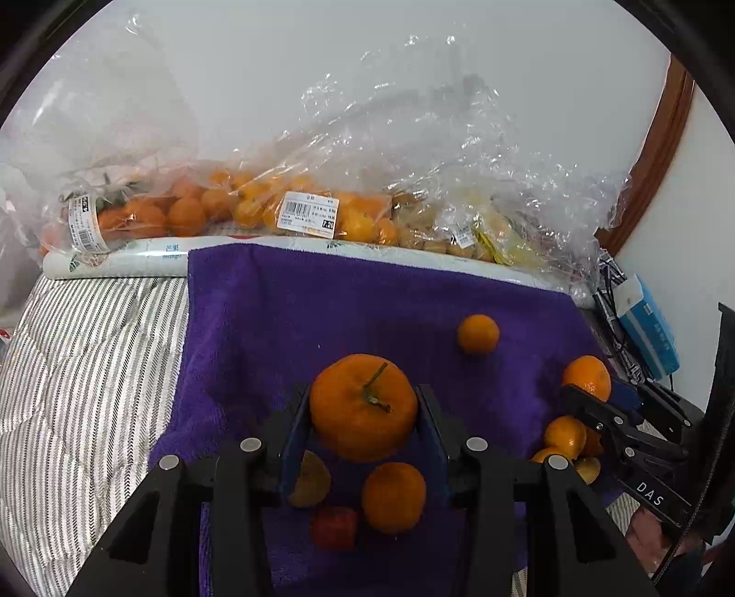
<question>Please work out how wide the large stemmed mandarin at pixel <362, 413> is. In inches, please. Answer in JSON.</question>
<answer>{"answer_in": 1.6}</answer>
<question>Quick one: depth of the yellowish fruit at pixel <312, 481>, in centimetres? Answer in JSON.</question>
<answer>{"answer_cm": 10.8}</answer>
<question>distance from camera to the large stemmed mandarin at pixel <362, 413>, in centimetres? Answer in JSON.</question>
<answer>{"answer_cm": 9.4}</answer>
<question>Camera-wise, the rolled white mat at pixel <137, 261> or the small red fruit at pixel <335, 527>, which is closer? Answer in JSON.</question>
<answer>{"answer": "small red fruit"}</answer>
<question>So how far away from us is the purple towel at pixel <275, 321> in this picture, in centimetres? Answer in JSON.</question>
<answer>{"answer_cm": 16.9}</answer>
